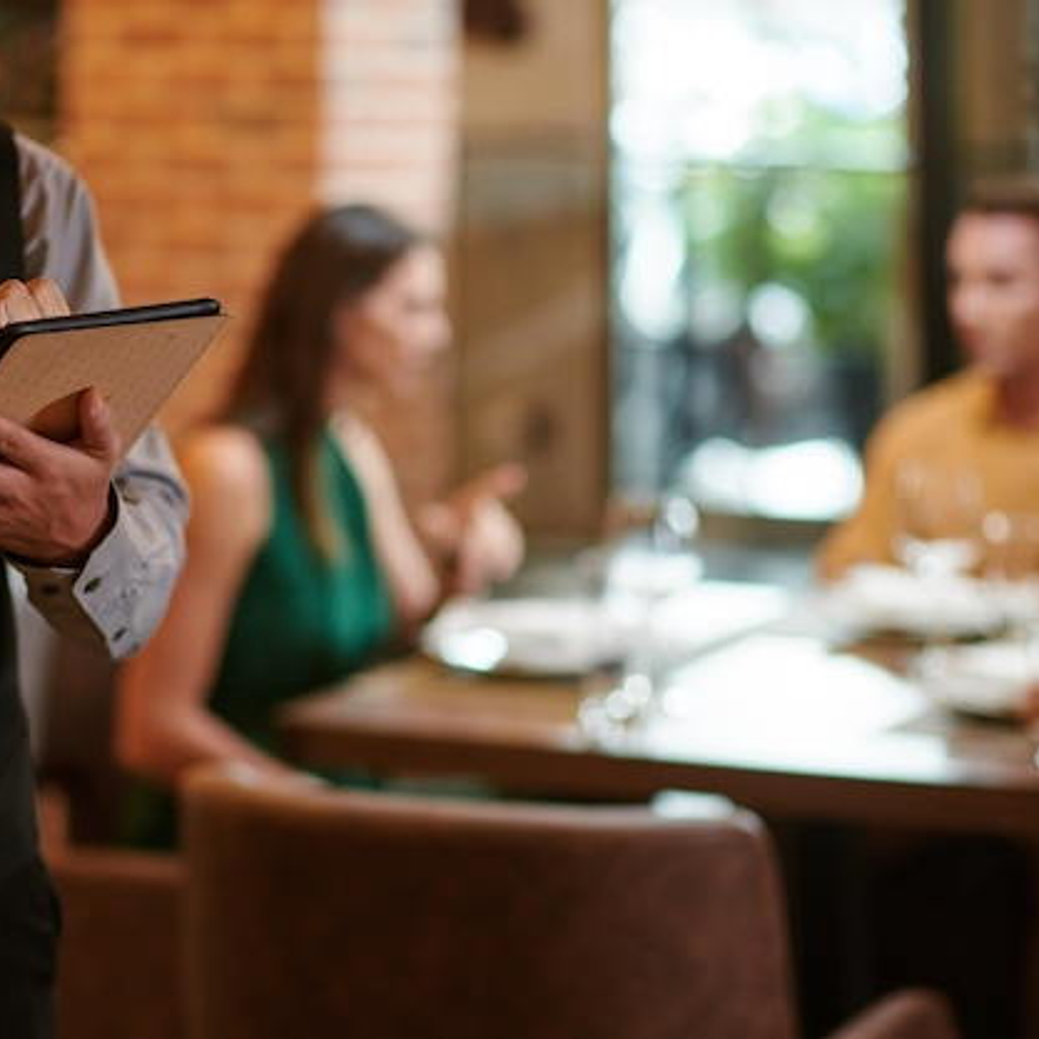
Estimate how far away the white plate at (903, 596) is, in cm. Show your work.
Edges: (824, 596), (1003, 610)
Real size ≈ 27.1 cm
Apparent size = sqrt((1003 - 824)^2 + (610 - 596)^2) = 180 px
Focal length ≈ 2290 px
Depth = focal length * real size / apparent size = 2290 * 27.1 / 180 = 344.8 cm
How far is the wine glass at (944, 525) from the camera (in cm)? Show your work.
Edges: (938, 464), (938, 577)
Real size ≈ 15.7 cm
Apparent size = 577 - 464 = 113 px
Depth = focal length * real size / apparent size = 2290 * 15.7 / 113 = 318.2 cm
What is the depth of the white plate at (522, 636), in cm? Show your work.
Edges: (420, 636), (623, 636)
Real size ≈ 29.1 cm
Apparent size = 623 - 420 = 203 px
Depth = focal length * real size / apparent size = 2290 * 29.1 / 203 = 328.3 cm
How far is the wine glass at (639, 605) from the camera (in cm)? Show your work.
Edges: (683, 495), (592, 733)
Real size ≈ 32.5 cm
Apparent size = sqrt((683 - 592)^2 + (733 - 495)^2) = 255 px
Depth = focal length * real size / apparent size = 2290 * 32.5 / 255 = 291.9 cm
